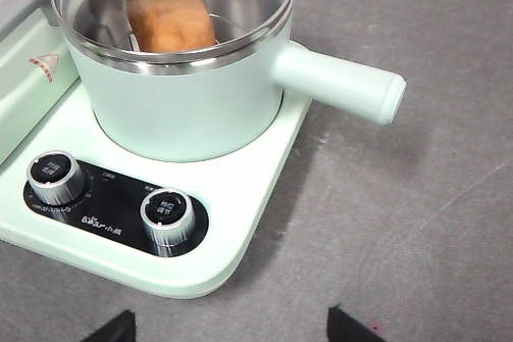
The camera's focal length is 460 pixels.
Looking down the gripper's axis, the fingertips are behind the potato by 22.2 centimeters.
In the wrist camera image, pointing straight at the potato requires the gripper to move up.
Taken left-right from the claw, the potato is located 3.8 centimeters left.
